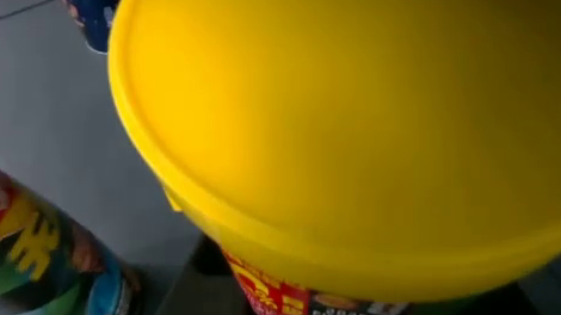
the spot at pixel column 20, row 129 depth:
0.36 metres
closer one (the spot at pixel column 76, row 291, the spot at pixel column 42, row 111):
the spot at pixel column 76, row 291
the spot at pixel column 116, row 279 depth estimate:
0.22 metres
